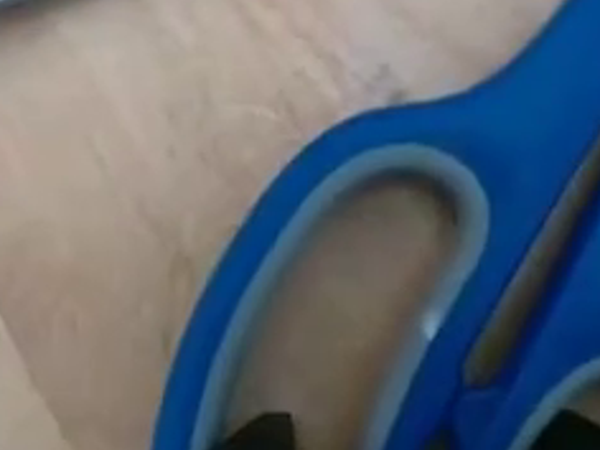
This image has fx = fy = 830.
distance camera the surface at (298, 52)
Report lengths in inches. ~3.6 inches.
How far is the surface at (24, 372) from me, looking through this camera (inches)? ~3.6 inches.
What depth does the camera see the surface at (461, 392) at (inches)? ~3.7 inches.
